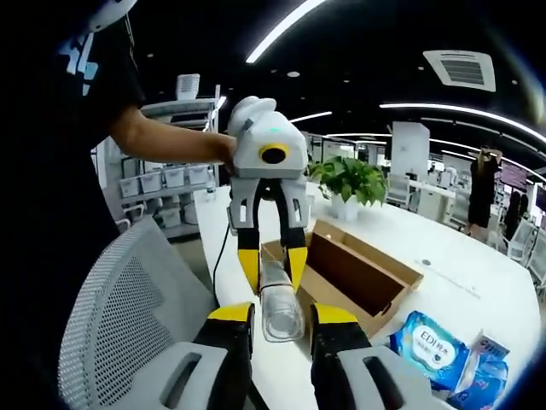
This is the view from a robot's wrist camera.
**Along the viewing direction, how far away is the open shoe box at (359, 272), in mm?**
It's 348mm away.

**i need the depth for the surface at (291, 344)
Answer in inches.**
Estimated at 10in.

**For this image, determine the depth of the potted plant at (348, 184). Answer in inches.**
It's 28in away.

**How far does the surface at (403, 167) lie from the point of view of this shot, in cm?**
440cm from the camera.

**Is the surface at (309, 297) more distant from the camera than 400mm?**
no

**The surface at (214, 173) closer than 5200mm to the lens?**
yes

